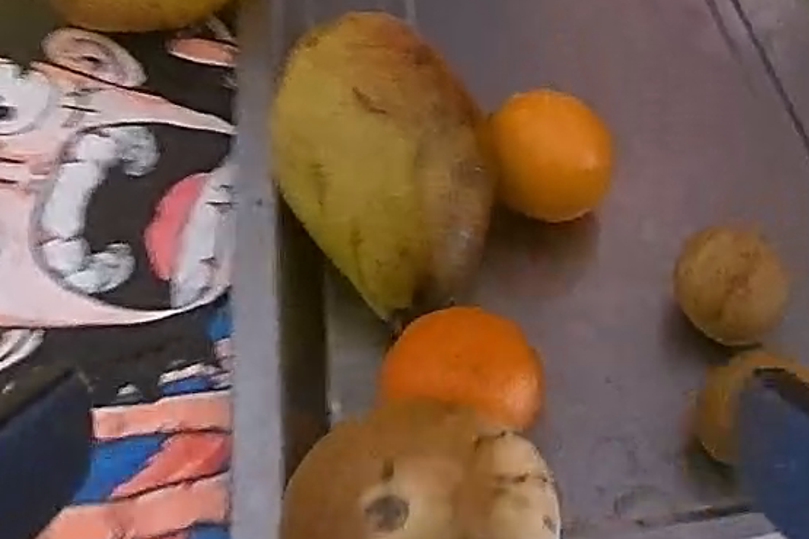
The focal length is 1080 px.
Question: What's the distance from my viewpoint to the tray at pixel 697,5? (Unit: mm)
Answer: 352 mm

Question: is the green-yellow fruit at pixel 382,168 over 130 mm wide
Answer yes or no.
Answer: no

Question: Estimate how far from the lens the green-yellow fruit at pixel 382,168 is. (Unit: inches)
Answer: 9.4 in

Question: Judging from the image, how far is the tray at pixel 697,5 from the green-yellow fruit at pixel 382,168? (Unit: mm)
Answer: 160 mm

